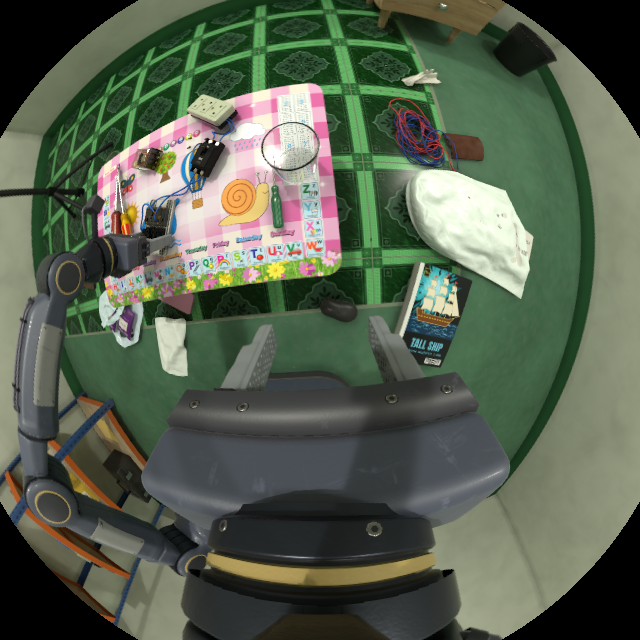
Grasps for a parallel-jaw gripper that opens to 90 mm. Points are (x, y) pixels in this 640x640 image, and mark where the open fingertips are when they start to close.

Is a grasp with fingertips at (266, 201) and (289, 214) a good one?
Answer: Yes

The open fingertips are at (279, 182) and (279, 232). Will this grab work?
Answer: No

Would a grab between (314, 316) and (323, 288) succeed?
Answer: No

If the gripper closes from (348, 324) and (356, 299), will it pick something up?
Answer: Yes

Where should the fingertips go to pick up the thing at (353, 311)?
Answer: [[335, 320], [341, 296]]

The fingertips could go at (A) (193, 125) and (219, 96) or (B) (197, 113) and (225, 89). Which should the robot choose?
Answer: A

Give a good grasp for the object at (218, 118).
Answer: [[201, 127], [230, 102]]

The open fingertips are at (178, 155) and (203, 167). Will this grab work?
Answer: No

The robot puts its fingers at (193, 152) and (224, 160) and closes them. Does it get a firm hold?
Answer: Yes

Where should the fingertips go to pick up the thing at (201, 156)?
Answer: [[194, 150], [221, 164]]

